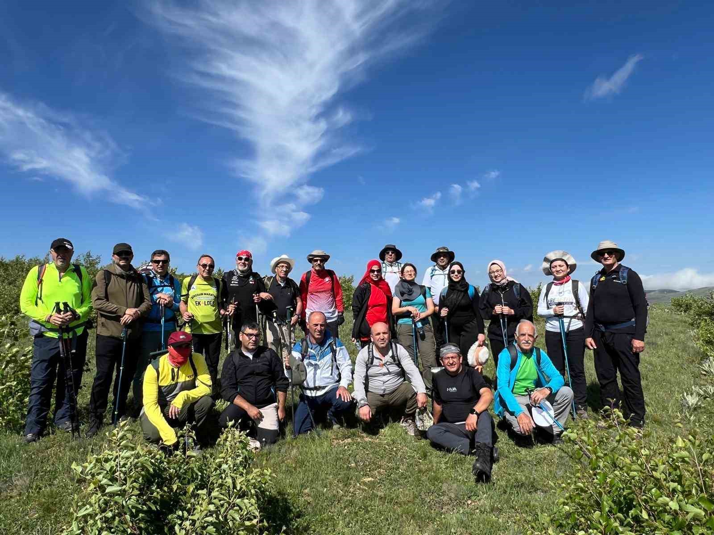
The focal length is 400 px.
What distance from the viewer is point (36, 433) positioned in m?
6.04

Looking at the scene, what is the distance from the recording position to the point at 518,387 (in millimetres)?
6422

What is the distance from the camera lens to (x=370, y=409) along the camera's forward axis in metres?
6.70

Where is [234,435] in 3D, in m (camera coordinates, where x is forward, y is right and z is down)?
(3.56, -1.08, 1.49)

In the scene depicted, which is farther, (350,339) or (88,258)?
(88,258)

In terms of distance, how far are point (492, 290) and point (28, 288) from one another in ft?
25.9

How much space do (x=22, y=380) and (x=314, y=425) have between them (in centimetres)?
486

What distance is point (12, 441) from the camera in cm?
577

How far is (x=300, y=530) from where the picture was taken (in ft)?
13.7

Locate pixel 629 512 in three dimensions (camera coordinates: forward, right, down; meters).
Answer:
(2.21, 1.50, 1.35)

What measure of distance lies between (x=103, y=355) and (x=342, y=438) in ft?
13.5

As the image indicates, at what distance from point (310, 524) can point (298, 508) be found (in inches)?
12.3

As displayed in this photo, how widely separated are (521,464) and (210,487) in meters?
4.30

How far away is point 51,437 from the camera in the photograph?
6039 millimetres

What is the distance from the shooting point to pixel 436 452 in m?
5.97

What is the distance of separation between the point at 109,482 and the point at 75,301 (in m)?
4.78

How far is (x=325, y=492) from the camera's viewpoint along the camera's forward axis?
489 centimetres

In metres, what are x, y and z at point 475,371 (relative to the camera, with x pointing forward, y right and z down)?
(6.31, 1.87, 1.63)

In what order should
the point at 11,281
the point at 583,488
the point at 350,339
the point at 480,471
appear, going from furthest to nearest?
the point at 11,281, the point at 350,339, the point at 480,471, the point at 583,488

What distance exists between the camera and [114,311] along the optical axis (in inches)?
256

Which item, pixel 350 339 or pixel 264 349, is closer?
pixel 264 349

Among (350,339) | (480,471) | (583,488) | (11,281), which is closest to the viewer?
(583,488)

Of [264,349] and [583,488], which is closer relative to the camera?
[583,488]
